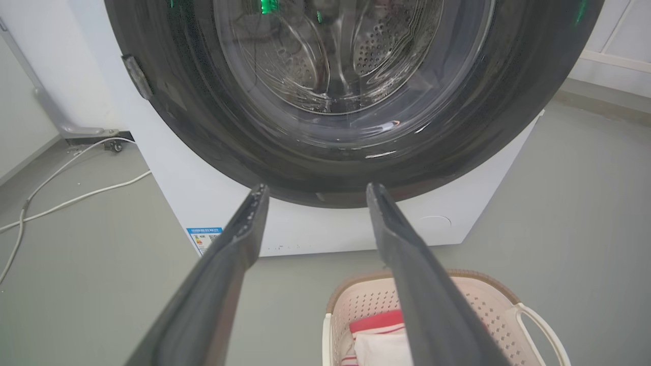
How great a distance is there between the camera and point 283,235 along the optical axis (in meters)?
0.535

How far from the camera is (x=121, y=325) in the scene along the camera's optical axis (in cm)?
49.7

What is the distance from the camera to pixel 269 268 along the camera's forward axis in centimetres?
59.3

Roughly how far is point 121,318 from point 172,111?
502 mm

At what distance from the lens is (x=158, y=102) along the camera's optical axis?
0.296m

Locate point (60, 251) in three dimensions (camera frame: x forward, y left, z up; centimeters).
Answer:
(63.6, 72.2, -20.9)

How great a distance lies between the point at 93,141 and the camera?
1004 millimetres

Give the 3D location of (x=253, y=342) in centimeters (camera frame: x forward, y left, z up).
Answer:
(47.2, 13.9, -32.5)

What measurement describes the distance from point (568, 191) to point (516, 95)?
0.756 m

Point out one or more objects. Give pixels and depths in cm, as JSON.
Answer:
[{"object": "basket", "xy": [485, 295], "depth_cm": 41.0}]

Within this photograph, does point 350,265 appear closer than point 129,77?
No

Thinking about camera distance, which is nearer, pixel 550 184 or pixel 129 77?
pixel 129 77

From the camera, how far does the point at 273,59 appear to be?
349mm

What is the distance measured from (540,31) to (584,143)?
3.709 ft

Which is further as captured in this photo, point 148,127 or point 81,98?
point 81,98

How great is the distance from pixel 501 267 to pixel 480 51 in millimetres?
531

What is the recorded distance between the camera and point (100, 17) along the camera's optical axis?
259 millimetres

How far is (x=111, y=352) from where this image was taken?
0.457 metres
